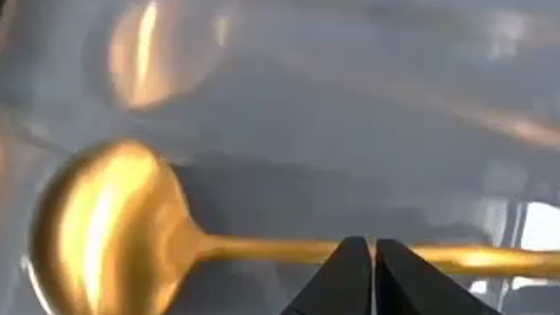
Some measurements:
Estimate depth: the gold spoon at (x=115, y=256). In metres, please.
about 0.129 metres
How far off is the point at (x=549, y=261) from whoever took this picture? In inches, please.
about 4.8 inches
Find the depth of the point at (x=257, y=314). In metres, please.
about 0.135 metres
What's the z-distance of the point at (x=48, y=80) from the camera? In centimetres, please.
about 15.4 centimetres
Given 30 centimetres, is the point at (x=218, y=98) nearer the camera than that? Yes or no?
yes
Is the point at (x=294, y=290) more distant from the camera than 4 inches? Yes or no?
yes
